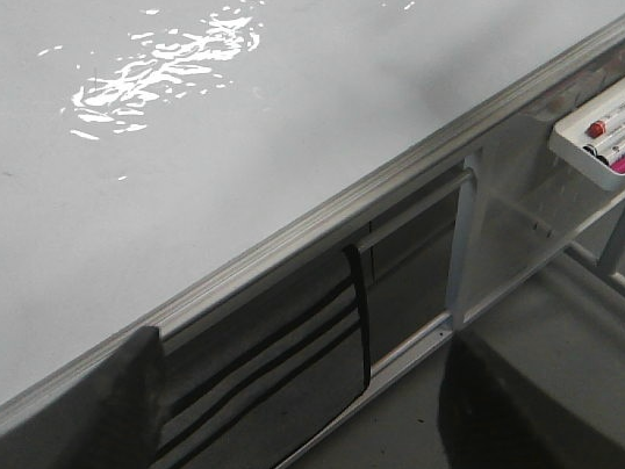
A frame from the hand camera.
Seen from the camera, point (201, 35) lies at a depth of 315 mm.
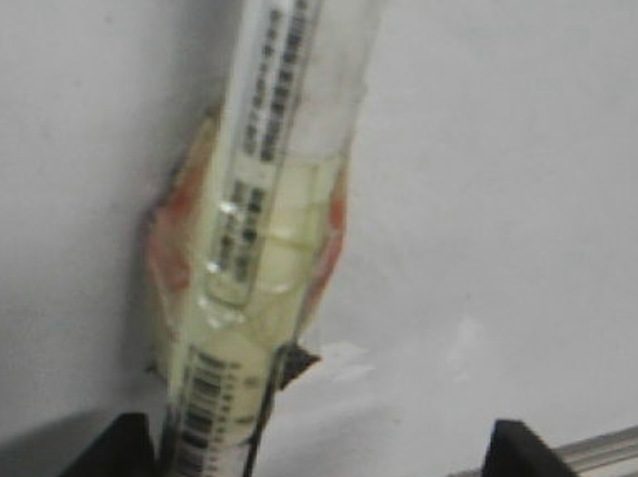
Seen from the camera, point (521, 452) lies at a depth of 101 mm.
